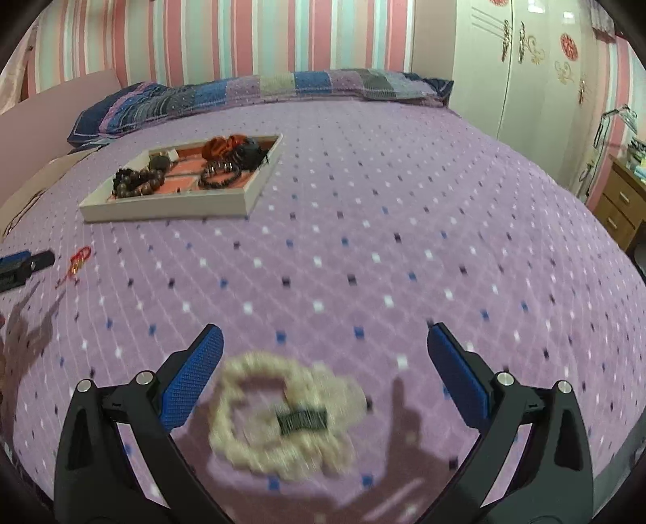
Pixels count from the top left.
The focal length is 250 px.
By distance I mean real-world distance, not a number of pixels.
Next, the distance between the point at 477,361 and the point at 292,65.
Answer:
187.4 cm.
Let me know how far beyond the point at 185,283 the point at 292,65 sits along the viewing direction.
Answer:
114.2 cm.
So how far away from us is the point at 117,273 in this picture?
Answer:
20.0 cm.
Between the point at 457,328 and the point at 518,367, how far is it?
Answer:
6.4 cm.
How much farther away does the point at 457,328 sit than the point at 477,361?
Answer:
8.9 cm.
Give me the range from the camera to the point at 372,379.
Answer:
13.8 cm.
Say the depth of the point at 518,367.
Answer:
13.0 cm.
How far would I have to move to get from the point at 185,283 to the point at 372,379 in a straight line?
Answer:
17.0 cm.
